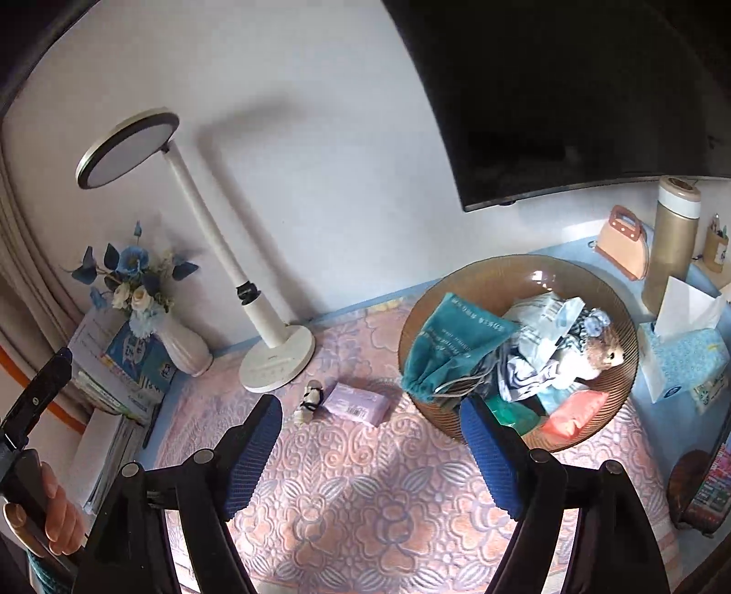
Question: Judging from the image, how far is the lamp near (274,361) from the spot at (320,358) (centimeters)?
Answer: 8.8 centimeters

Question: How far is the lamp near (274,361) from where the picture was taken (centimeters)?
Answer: 47.4 centimeters

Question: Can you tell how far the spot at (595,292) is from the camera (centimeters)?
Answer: 25.8 centimeters

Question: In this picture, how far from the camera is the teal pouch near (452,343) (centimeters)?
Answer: 28.0 centimeters

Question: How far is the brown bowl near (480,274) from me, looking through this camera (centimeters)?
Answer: 36.3 centimeters

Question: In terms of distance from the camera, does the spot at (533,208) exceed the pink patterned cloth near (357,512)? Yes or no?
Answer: Yes

